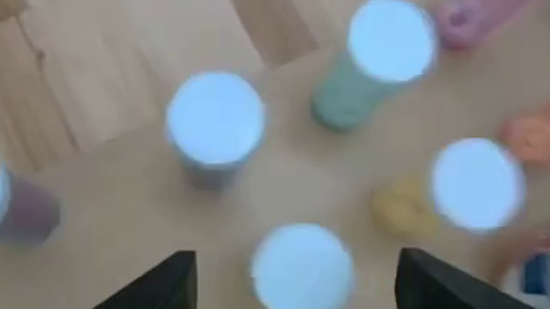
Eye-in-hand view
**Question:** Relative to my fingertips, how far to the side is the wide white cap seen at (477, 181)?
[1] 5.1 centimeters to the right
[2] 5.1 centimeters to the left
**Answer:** 1

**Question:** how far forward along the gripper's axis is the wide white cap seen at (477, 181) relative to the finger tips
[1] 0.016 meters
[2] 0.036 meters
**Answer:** 2

